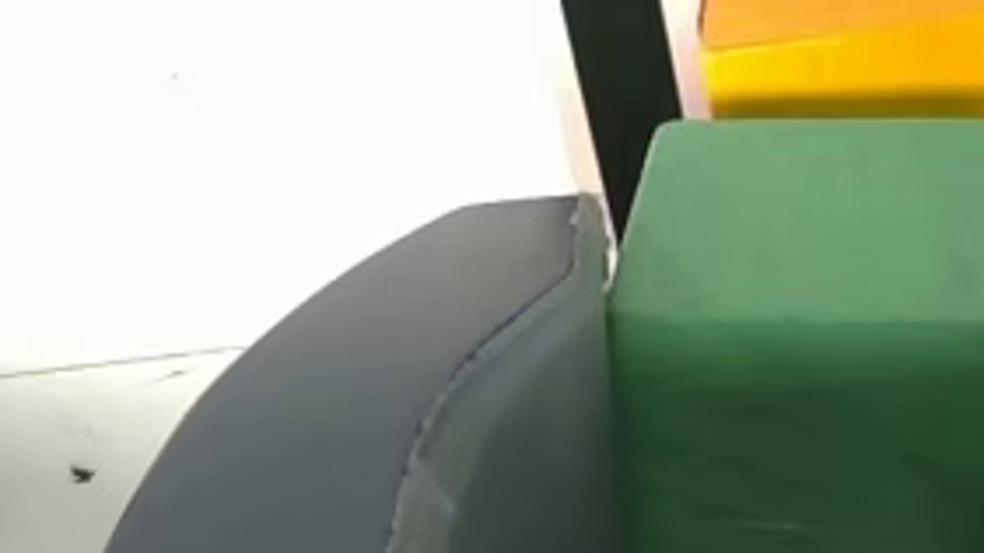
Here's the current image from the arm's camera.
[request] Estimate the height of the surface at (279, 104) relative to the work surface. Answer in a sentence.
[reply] Its height is 0.00 meters.
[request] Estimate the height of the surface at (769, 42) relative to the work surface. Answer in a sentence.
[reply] Its height is 0.07 meters.
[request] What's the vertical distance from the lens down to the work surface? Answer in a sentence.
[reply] The camera is at 0.24 meters.
